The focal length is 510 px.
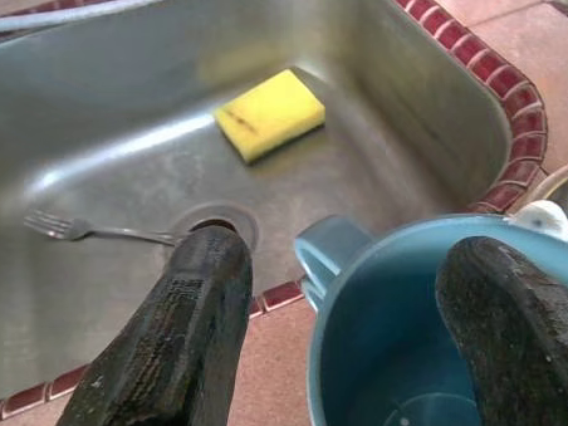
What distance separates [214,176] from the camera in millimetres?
496

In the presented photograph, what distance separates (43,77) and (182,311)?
1.431ft

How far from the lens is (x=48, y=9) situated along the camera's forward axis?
42.0 centimetres

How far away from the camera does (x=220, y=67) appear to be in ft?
1.629

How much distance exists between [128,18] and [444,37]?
259 millimetres

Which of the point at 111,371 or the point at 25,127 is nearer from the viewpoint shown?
the point at 111,371

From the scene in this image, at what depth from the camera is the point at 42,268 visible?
1.492 feet

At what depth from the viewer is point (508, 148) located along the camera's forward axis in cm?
27.2

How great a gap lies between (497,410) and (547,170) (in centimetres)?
19.7

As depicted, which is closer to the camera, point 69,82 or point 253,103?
point 69,82

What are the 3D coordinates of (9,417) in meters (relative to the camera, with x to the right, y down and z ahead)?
(-0.113, 0.084, 0.212)

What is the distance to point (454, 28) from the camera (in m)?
0.332

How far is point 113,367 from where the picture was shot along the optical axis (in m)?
0.065

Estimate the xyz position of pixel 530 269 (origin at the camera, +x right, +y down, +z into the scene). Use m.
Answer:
(0.041, 0.009, 0.081)

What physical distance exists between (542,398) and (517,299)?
0.046 feet

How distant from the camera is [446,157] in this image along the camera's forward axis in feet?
1.234

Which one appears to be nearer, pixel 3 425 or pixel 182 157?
pixel 3 425

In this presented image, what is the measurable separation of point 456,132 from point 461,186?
0.149ft

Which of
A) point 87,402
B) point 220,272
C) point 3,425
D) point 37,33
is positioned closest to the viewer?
point 87,402

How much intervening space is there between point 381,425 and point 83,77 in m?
0.402

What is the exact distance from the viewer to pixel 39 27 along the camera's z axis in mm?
414

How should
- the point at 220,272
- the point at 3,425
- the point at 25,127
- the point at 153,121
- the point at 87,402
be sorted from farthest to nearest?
the point at 153,121, the point at 25,127, the point at 3,425, the point at 220,272, the point at 87,402

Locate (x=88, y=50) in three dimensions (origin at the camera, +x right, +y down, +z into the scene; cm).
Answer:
(-16.6, -13.9, 43.9)
